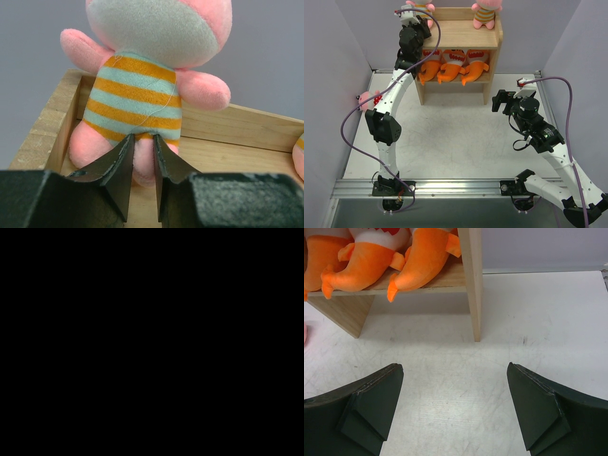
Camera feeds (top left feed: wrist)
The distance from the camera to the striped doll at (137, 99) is 131 millimetres.
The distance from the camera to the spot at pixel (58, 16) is 253 millimetres.
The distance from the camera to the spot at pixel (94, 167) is 81 millimetres.
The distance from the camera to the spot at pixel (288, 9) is 306 millimetres.
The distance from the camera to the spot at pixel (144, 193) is 152 millimetres.
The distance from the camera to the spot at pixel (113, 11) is 117 millimetres.
